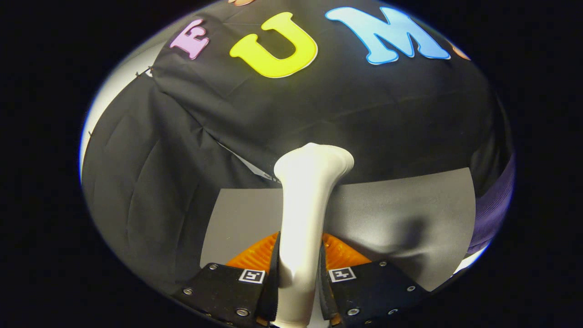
**Question:** what is distance of the point at (x=297, y=82) to the camera
(in cm) Reply in plain English.
**Answer:** 46 centimeters.

**Question:** What's the additional depth of the point at (x=194, y=217) compared with the point at (x=191, y=82)? (in cm) Reply in plain English.
**Answer:** 24 centimeters behind.

**Question:** What's the range from the camera to the point at (x=380, y=159)? (in cm) Reply in plain English.
**Answer:** That's 64 centimeters.

**Question:** Please report the distance between the lens and the point at (x=325, y=140). (in cm) Reply in plain English.
**Answer:** Its depth is about 64 centimeters.

